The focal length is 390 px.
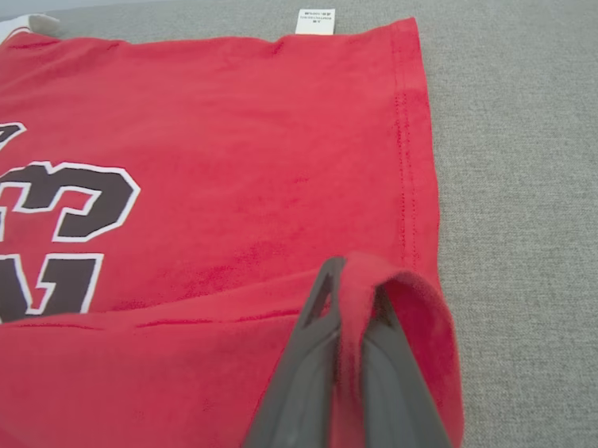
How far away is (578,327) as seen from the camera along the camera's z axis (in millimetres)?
136

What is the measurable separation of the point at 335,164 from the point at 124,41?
0.188m

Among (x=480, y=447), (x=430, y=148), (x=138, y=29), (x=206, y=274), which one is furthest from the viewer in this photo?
(x=138, y=29)

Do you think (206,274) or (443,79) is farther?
(443,79)

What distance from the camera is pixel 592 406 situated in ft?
0.397

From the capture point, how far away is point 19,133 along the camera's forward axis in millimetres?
244

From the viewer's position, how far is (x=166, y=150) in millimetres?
219

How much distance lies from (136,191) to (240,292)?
86mm

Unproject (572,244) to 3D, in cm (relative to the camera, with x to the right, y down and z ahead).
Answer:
(12.1, 0.8, 15.6)

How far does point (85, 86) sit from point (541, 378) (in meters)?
0.297

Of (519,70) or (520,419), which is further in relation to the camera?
(519,70)

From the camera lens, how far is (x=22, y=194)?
0.688ft

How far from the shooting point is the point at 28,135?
24.2 cm

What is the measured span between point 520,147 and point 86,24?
13.29 inches

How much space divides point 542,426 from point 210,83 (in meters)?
0.249

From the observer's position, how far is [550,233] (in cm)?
16.0

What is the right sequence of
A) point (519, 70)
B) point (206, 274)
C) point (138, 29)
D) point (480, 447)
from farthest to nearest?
point (138, 29) → point (519, 70) → point (206, 274) → point (480, 447)

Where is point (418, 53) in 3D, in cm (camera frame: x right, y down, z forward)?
(7.2, -10.3, 23.4)

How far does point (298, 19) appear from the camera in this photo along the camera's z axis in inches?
11.83

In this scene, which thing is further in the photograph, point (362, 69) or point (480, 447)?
point (362, 69)

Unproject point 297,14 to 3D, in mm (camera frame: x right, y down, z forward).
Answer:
(0, -156, 307)

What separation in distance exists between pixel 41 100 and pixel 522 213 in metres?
0.281

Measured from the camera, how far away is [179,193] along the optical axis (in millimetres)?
202
